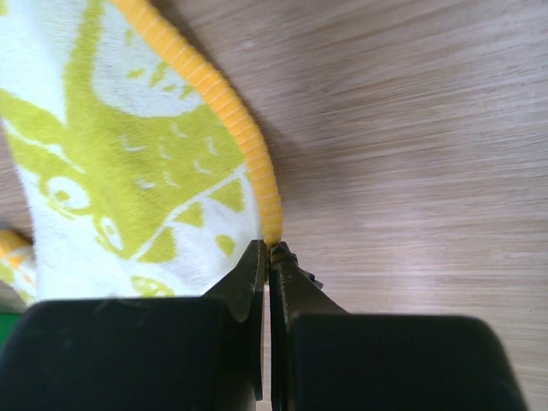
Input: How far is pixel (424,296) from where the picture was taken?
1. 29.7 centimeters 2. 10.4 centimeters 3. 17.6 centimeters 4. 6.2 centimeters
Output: 3.
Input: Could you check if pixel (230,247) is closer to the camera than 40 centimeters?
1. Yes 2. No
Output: 1.
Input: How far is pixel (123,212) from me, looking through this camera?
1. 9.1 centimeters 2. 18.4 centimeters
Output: 2.
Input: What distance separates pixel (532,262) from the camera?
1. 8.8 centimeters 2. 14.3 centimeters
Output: 2.
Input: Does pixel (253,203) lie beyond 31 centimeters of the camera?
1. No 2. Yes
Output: 1.
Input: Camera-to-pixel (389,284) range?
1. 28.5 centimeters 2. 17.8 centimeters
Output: 2.
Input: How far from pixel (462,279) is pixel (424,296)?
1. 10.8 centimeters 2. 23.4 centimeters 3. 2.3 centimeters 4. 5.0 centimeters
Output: 3.
